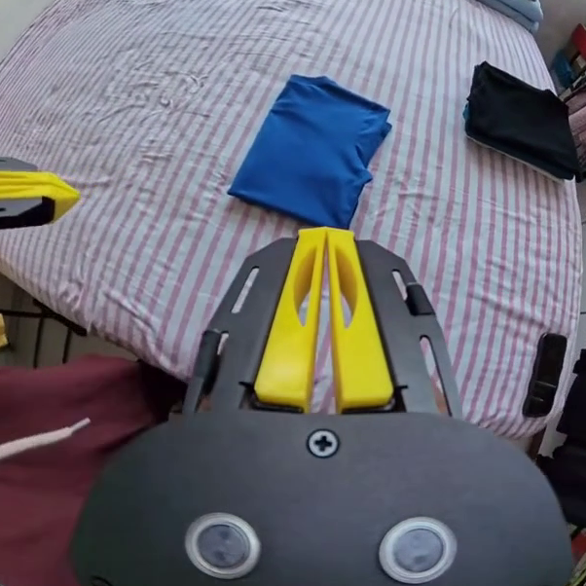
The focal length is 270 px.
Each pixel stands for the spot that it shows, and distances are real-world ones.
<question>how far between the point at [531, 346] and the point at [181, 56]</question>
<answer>142 centimeters</answer>
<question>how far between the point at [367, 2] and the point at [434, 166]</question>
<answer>82 centimeters</answer>
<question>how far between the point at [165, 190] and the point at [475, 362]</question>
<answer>88 centimeters</answer>
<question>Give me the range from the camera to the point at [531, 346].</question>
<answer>57 centimeters</answer>
